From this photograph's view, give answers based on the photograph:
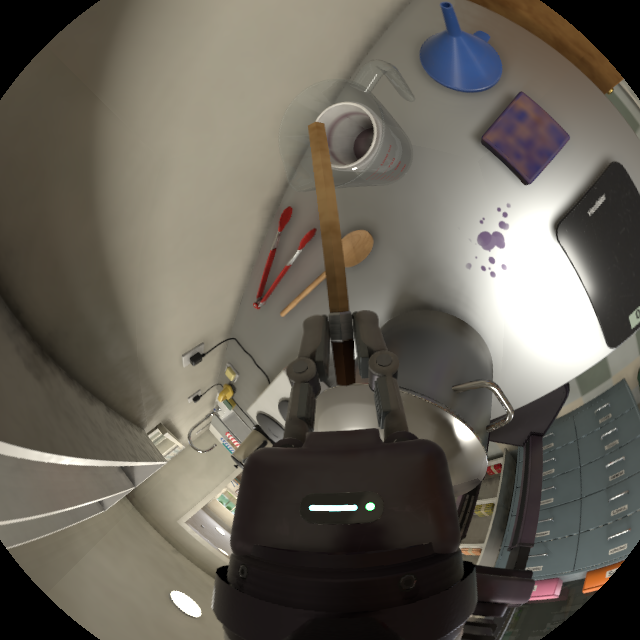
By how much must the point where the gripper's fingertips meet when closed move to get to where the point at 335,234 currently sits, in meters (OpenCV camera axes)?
(-0.003, -0.054, -0.003)

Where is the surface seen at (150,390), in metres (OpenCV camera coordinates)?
(-0.536, 0.223, 0.582)

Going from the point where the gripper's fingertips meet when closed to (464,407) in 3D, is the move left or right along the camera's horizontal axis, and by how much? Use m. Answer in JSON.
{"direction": "right", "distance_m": 0.129}

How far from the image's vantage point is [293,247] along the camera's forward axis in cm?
44.5

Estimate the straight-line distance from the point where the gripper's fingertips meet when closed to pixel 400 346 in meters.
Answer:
0.172

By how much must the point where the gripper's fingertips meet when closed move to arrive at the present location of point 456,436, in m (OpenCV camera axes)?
(0.113, 0.097, 0.050)

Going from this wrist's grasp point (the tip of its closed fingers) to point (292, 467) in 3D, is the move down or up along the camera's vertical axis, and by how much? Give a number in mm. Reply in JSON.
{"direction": "down", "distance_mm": 28}

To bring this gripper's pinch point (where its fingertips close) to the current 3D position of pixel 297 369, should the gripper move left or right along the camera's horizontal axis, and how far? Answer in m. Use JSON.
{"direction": "left", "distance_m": 0.020}

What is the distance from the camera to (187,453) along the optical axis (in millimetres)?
2440

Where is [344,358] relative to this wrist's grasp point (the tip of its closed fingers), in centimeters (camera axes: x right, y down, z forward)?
(0.2, 1.1, 0.2)

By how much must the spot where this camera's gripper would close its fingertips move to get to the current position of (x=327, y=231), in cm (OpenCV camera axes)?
(-0.7, -5.5, -0.3)

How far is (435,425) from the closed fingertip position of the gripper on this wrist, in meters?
0.139

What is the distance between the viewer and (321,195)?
114 mm

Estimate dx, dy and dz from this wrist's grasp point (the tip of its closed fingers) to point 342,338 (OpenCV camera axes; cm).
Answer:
(0.0, 0.0, 0.0)

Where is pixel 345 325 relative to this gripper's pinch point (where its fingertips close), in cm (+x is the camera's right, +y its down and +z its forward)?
(0.2, -0.6, 0.1)

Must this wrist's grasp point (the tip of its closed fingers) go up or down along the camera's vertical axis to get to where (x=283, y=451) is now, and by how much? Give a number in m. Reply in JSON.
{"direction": "down", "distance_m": 0.027}

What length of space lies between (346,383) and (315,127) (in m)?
0.153

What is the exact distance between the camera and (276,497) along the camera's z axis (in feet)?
0.145
